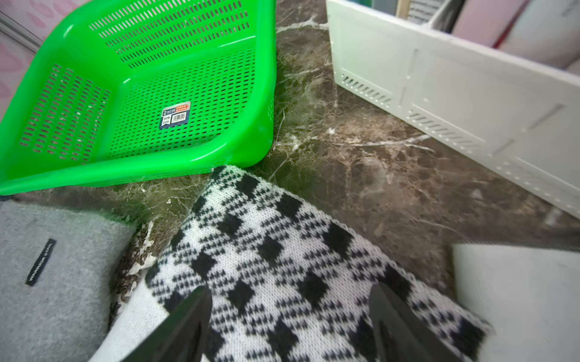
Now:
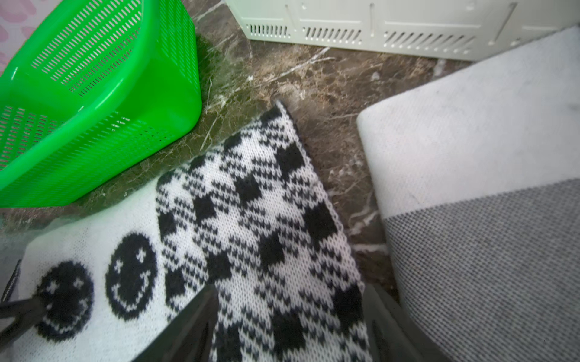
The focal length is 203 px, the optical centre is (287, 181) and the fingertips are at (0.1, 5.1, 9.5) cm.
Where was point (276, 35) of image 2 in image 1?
[373, 98]
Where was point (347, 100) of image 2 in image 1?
[440, 207]
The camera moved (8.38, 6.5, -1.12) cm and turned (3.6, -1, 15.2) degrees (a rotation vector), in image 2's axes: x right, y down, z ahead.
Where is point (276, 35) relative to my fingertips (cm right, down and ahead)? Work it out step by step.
In image 1: (373, 98)
Lens distortion: small
With the camera's turn undone = (373, 98) rotated by (-3.6, 1, -15.2) degrees = (352, 92)
Disparity in x = 352 − 276 = 76 px
Pixels from centre = 352 − 287 = 65 px
Depth = (focal length × move right − pixels from centre × move ahead) ÷ disparity = (203 × 8.38 − 65 × (-1.12)) ÷ 76 = (1701.14 − (-72.8)) ÷ 76 = 1773.94 ÷ 76 = 23.3 cm
Right of the camera ≈ -1.2 cm
Down from the camera ≈ -15.7 cm
From the fingertips = (right, down, depth) − fingertips = (-1.2, -15.7, 23.3) − (0.1, 5.1, 9.5) = (-1.3, -20.8, 13.8) cm
Between the fingers? no
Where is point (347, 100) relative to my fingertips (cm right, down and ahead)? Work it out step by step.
In image 1: (440, 207)
Lens distortion: small
With the camera's turn undone = (440, 207) rotated by (-3.6, 1, -15.2) degrees = (449, 178)
Disparity in x = 449 − 347 = 102 px
Pixels from centre = 449 − 287 = 162 px
Depth = (focal length × move right − pixels from centre × move ahead) ÷ disparity = (203 × 8.38 − 162 × (-1.12)) ÷ 102 = (1701.14 − (-181.44)) ÷ 102 = 1882.58 ÷ 102 = 18.5 cm
Right of the camera ≈ 5.4 cm
Down from the camera ≈ -6.9 cm
From the fingertips = (right, down, depth) − fingertips = (5.4, -6.9, 18.5) − (0.1, 5.1, 9.5) = (5.3, -12.0, 9.0) cm
Between the fingers? no
